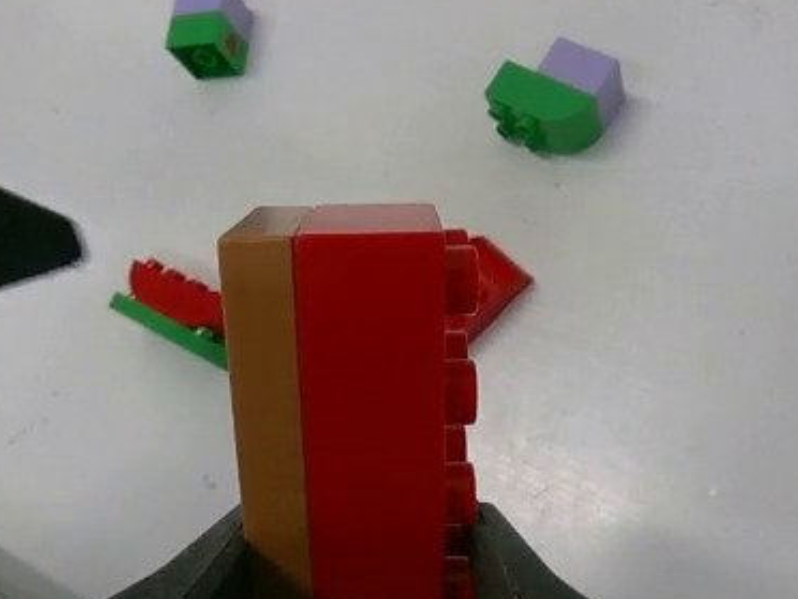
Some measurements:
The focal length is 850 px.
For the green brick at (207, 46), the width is 0.041m.
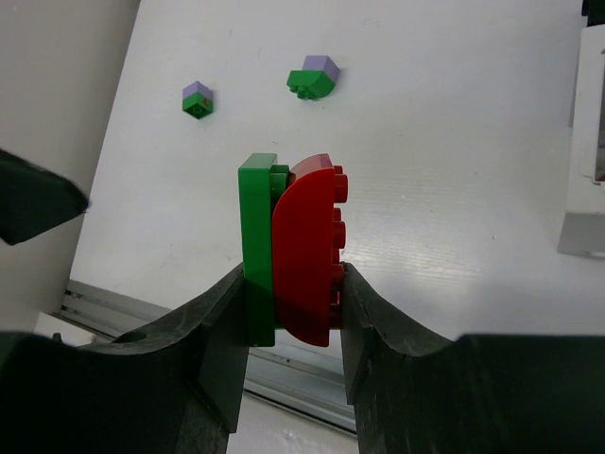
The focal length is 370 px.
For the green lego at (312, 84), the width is 0.032m.
